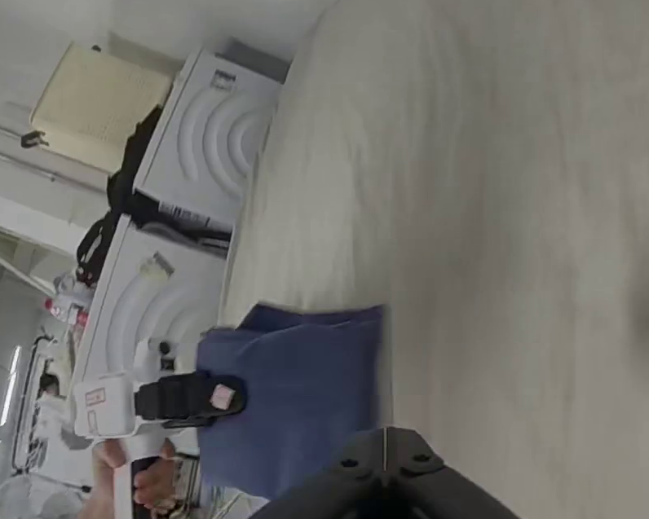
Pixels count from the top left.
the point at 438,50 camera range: 0.41 m.
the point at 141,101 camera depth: 1.57 m.
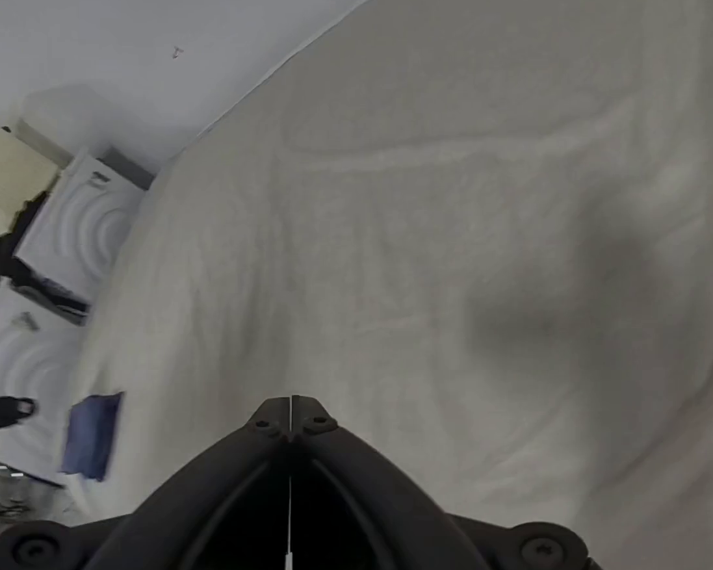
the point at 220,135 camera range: 0.92 m.
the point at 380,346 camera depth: 0.31 m.
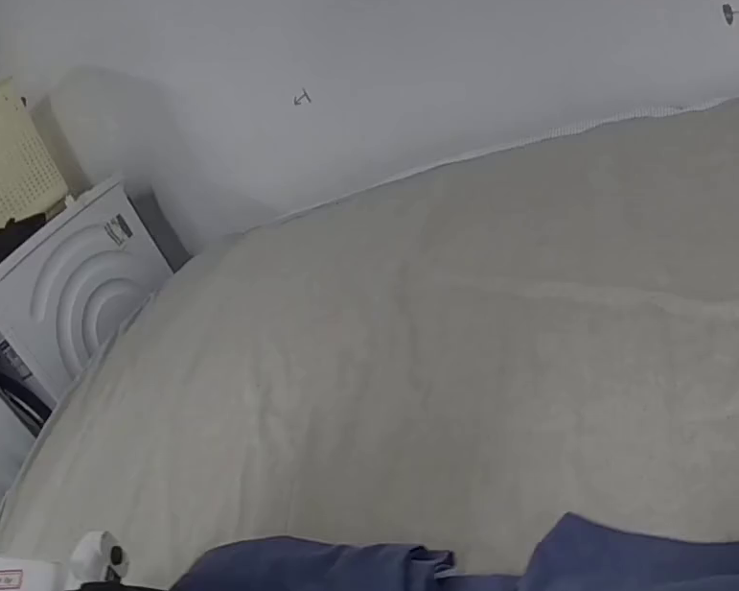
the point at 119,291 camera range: 1.47 m.
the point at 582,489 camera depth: 0.31 m.
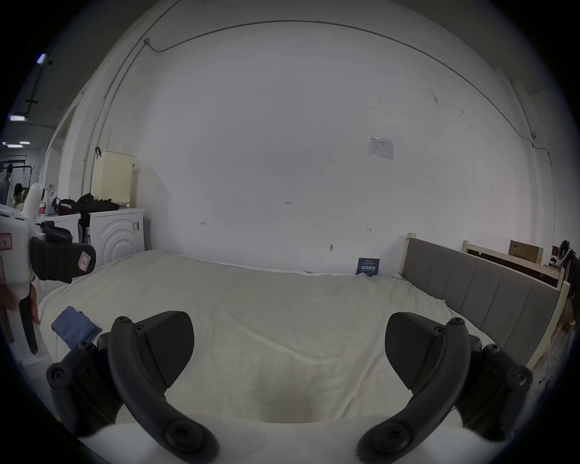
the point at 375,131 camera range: 1.06 m.
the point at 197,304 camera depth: 0.59 m.
